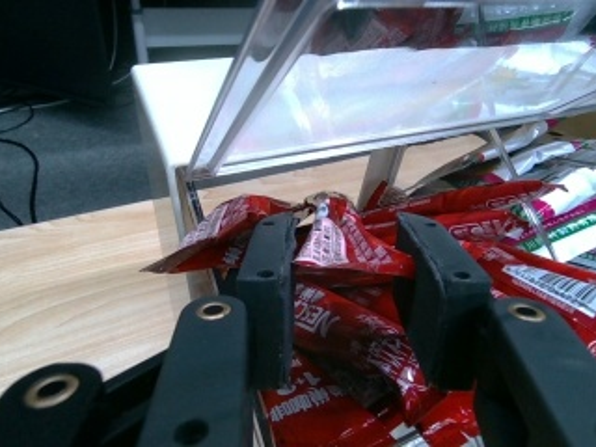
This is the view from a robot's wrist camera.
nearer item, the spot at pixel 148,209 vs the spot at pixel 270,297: spot at pixel 270,297
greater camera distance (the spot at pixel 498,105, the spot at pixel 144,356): spot at pixel 144,356
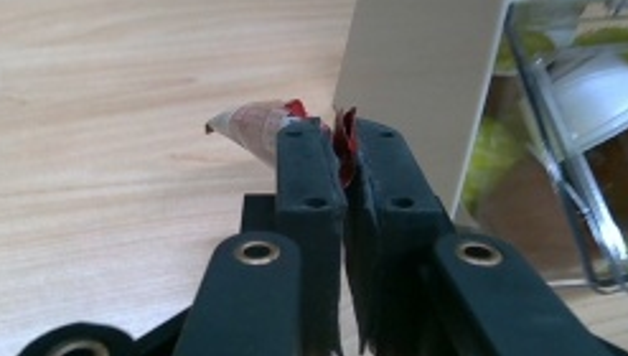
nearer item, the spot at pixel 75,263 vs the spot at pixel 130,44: spot at pixel 75,263
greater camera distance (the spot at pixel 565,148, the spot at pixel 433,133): spot at pixel 433,133
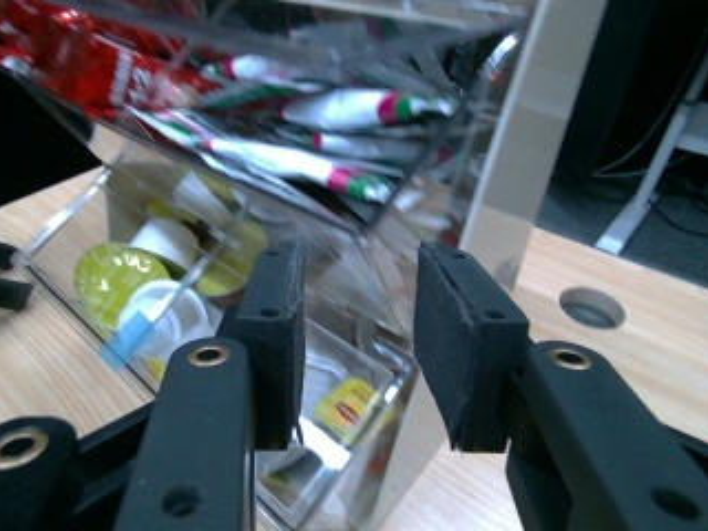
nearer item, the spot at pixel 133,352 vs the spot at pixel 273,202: spot at pixel 273,202
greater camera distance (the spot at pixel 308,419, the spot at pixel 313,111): spot at pixel 308,419
